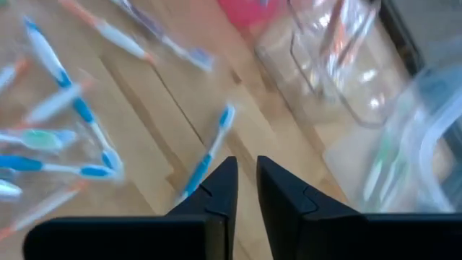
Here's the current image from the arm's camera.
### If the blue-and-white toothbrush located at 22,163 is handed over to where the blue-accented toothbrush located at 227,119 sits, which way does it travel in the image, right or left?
right

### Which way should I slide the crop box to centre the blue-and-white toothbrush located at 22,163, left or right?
left

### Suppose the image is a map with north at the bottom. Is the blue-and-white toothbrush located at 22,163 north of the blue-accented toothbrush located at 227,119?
yes

